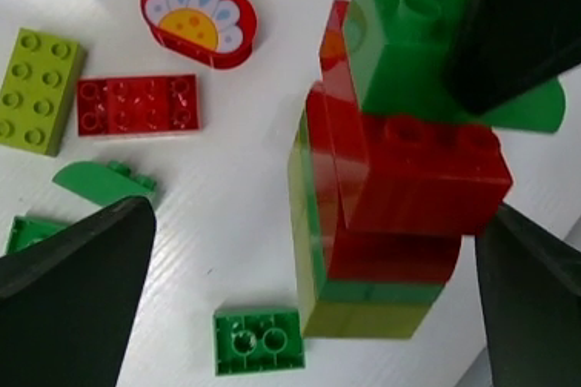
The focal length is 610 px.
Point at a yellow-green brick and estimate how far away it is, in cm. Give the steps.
Location: (34, 103)
Endpoints: (21, 148), (52, 36)
Apparent size = sqrt((52 - 21)^2 + (148 - 36)^2) = 116 px
Real size: about 6.2 cm
Depth = focal length * real size / apparent size = 610 * 6.2 / 116 = 32.6 cm
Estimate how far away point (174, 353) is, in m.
0.332
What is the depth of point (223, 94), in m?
0.350
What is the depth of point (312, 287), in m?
0.153
